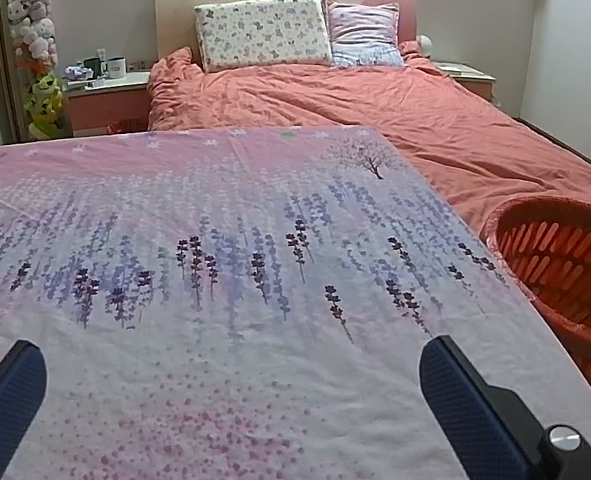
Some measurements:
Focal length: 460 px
shallower of the spot at pixel (526, 107) and the table at (90, 272) ... The table at (90, 272)
real distance the spot at pixel (526, 107) to the spot at pixel (533, 54) ... 39 cm
camera distance the spot at pixel (533, 54) minus the spot at pixel (195, 275) ... 237 cm
deeper of the spot at pixel (538, 263) and the spot at pixel (106, 84) ... The spot at pixel (106, 84)
sensor-to-spot at pixel (115, 20) distance ... 200 cm
the table at (90, 272) to the spot at pixel (115, 20) dist ... 215 cm
depth reading for the spot at pixel (197, 24) ... 198 cm
